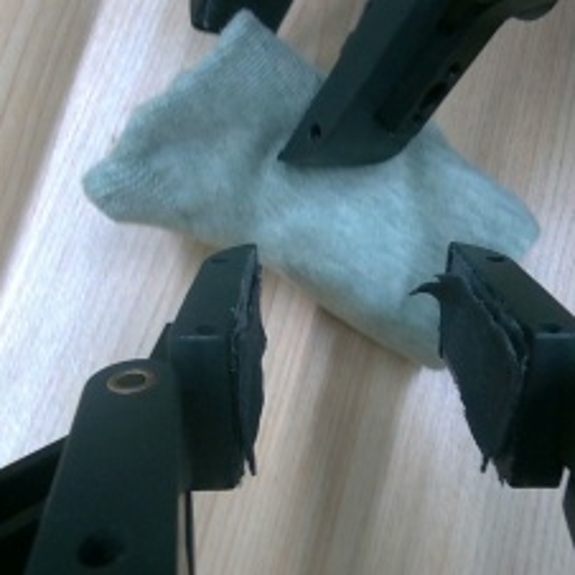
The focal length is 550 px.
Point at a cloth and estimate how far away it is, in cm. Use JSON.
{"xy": [352, 227], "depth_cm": 11.7}
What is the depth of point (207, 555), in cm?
12.3
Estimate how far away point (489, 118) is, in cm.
14.3
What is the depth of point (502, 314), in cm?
8.3
